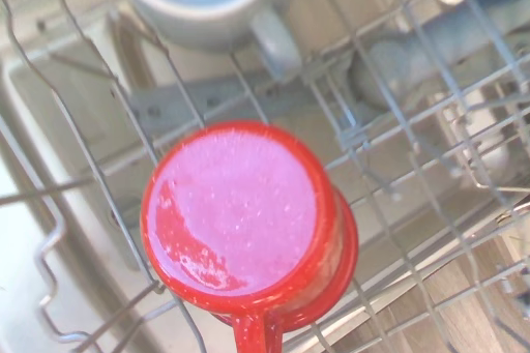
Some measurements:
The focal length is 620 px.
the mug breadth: 2.9 in
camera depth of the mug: 9.6 in
